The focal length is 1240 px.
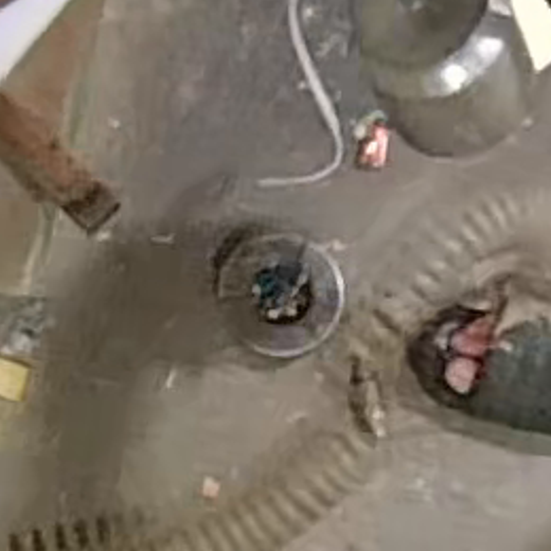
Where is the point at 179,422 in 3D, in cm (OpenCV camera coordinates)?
(-8.6, 13.1, 110.7)

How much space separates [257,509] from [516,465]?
22.9 centimetres

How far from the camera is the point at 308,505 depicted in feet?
3.555

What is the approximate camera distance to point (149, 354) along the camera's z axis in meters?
1.116

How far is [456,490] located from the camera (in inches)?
43.10

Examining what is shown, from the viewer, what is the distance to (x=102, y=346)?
3.659 feet

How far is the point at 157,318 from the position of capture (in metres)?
1.116

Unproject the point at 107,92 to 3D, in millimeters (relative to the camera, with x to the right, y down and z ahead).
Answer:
(-157, -171, 1140)

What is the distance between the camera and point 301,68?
1189 millimetres

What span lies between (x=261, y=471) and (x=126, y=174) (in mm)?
297

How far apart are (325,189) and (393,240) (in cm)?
7.9

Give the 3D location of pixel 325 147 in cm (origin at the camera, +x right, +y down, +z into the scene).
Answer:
(4.7, -12.1, 116.4)

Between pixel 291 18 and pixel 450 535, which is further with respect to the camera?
pixel 291 18

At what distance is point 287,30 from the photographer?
1.208m

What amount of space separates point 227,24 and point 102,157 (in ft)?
0.612

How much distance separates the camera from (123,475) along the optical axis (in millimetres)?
1094

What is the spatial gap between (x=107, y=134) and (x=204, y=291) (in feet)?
0.573

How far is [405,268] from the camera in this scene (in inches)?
44.87

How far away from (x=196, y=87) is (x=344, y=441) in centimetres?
35.6
